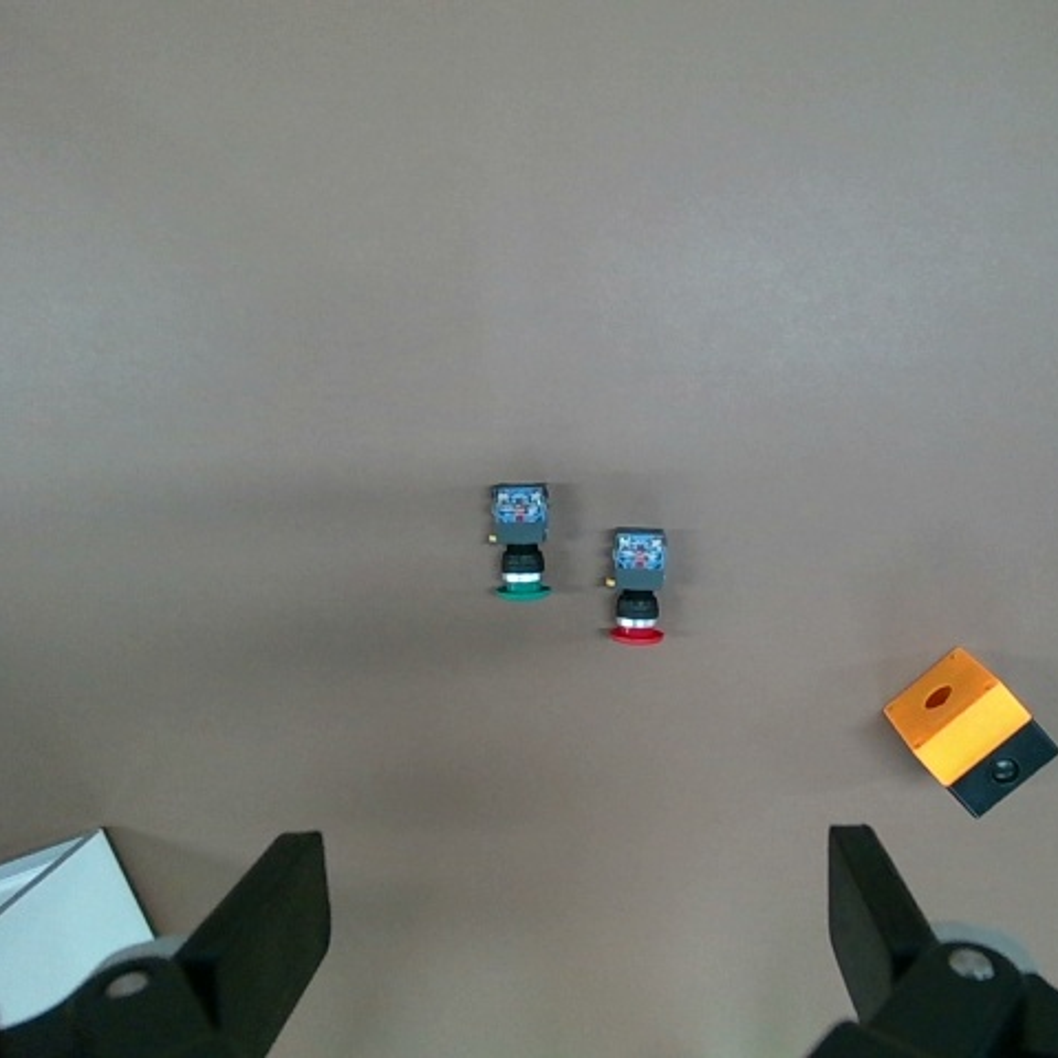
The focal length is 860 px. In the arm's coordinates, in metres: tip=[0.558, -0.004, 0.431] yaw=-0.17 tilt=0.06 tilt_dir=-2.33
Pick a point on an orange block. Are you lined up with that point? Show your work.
Orange block: at (955, 715)
Spot straight below the gripper: (634, 514)
Error right in the image: about 0.206 m
Error up in the image: about -0.123 m
Image right, in the arm's axes = (cos(yaw), sin(yaw)) = (cos(-0.17), sin(-0.17)) = (0.986, -0.169)
Image up, in the arm's axes = (-sin(yaw), cos(yaw)) = (0.169, 0.986)
Move = error right * image right + error up * image up = 0.206 * (0.986, -0.169) + (-0.123) * (0.169, 0.986) = (0.182, -0.156) m
New position = tip + move = (0.558, -0.004) + (0.182, -0.156) = (0.740, -0.160) m
Distance to move = sqrt(0.182^2 + (-0.156)^2) = 0.240 m
Lined up (within 0.02 m)? 0.240 >= 0.02, so no
